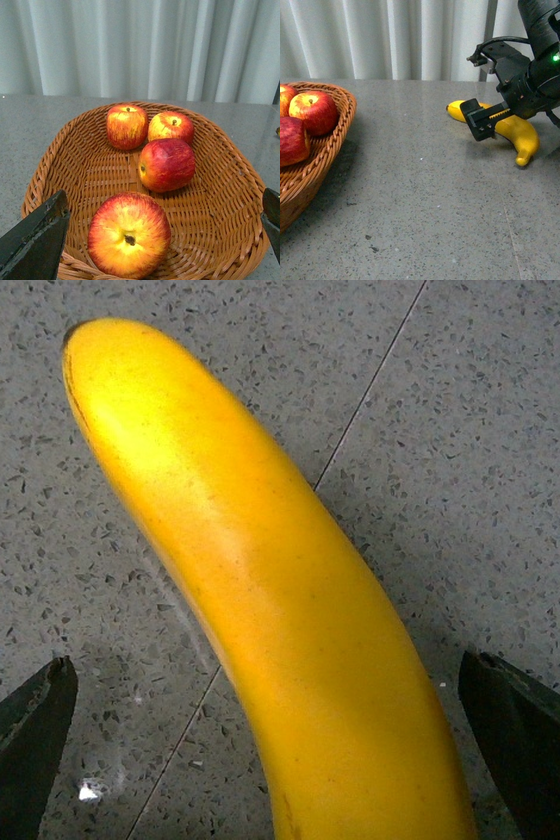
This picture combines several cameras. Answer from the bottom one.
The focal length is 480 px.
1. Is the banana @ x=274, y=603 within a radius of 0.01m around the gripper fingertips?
No.
